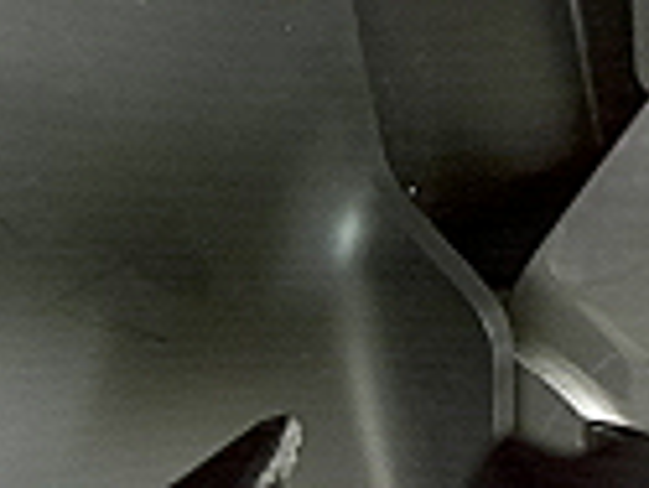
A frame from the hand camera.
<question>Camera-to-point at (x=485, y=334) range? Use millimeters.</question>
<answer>147</answer>
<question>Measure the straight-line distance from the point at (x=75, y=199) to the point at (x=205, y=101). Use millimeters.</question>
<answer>44</answer>
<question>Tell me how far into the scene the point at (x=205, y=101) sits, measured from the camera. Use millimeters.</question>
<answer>138</answer>
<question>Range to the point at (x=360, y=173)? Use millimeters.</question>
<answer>166</answer>
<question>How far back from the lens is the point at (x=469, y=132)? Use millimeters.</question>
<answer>232</answer>
